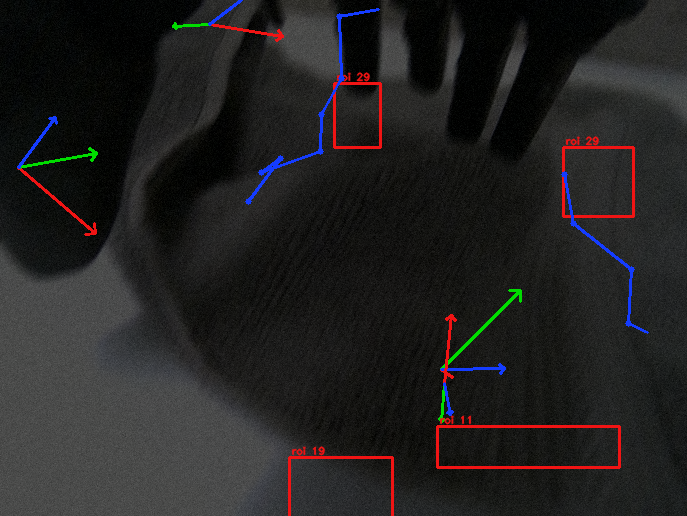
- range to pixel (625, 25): 23.4 inches
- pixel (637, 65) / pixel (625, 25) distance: 2.3 inches
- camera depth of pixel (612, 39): 24.0 inches
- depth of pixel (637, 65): 23.8 inches
